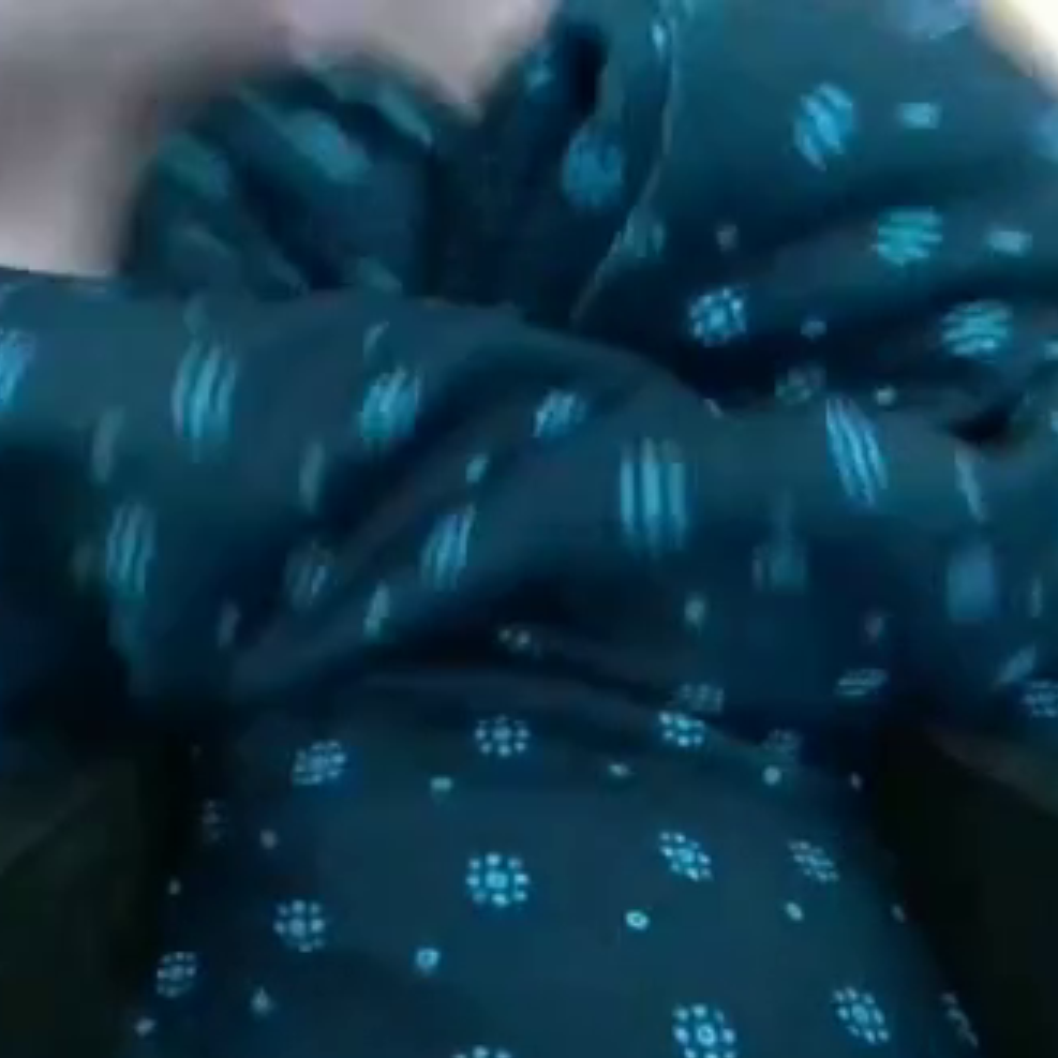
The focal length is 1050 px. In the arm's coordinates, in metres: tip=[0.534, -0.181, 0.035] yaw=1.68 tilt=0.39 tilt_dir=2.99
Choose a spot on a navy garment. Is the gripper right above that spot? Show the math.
Navy garment: at (683, 422)
Going straight down, the gripper lands at: (529, 764)
Error right in the picture ≈ 0.009 m
Error up in the picture ≈ 0.032 m
Picture right, in the arm's axes = (cos(yaw), sin(yaw)) = (cos(1.68), sin(1.68)) = (-0.109, 0.994)
Picture up, in the arm's axes = (-sin(yaw), cos(yaw)) = (-0.994, -0.109)
Move = error right · picture right + error up · picture up = 0.009 · (-0.109, 0.994) + 0.032 · (-0.994, -0.109) = (-0.033, 0.005) m
Goal = tip + move = (0.534, -0.181) + (-0.033, 0.005) = (0.501, -0.176) m
Length of the move = √((-0.033)² + 0.005²) = 0.033 m
Lined up (within 0.02 m)? 0.033 ≥ 0.02, so no
